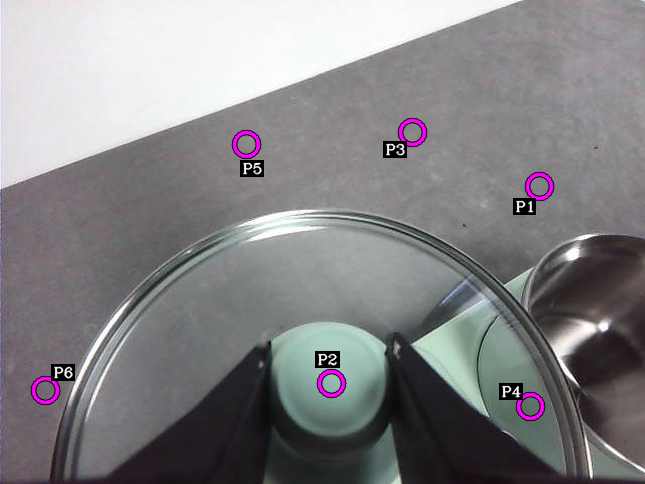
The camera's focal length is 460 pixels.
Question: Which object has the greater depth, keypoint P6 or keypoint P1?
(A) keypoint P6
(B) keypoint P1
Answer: B

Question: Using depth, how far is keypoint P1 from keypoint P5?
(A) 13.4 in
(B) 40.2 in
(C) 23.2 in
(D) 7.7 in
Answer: A

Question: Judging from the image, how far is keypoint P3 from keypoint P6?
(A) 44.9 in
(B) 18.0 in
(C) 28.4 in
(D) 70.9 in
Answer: B

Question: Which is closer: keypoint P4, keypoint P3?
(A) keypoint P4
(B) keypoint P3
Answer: A

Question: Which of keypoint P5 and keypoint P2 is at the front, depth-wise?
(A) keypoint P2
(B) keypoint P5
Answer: A

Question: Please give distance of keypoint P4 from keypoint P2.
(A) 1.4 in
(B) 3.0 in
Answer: B

